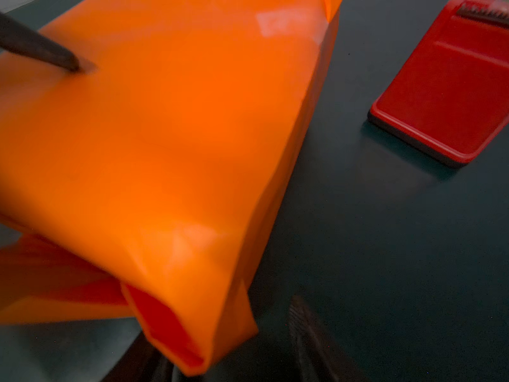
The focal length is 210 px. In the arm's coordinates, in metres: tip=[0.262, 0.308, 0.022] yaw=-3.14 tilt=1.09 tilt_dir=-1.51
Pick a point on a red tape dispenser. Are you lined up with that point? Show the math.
Red tape dispenser: at (452, 99)
Going straight down, the gripper lands at: (230, 310)
Gap right in the image ≈ 0.122 m
Gap up in the image ≈ 0.086 m
Image right, in the arm's axes = (cos(yaw), sin(yaw)) = (cos(-3.14), sin(-3.14)) = (-1.000, -0.002)
Image up, in the arm's axes = (-sin(yaw), cos(yaw)) = (0.002, -1.000)
Move = gap right × image right + gap up × image up = 0.122 × (-1.000, -0.002) + 0.086 × (0.002, -1.000) = (-0.122, -0.086) m
Goal = tip + move = (0.262, 0.308) + (-0.122, -0.086) = (0.140, 0.222) m
Distance to move = √((-0.122)² + (-0.086)²) = 0.149 m
Lined up (within 0.02 m)? 0.149 ≥ 0.02, so no
